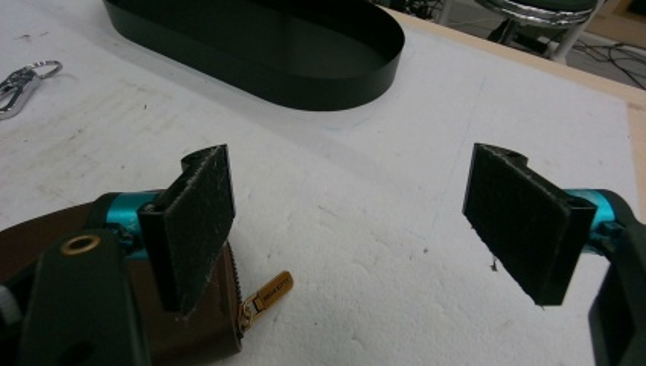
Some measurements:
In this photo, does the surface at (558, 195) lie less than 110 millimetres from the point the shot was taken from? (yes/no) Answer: yes
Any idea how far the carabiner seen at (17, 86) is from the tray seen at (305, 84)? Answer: About 206 millimetres apart.
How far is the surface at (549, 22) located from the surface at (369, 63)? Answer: It's about 761 millimetres.
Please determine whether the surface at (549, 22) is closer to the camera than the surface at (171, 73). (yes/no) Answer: no
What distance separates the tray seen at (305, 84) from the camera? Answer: Looks like 239 millimetres.
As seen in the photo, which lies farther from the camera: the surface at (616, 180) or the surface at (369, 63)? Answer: The surface at (369, 63), it's more distant.
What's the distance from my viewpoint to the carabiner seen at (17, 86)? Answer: Around 236 millimetres.
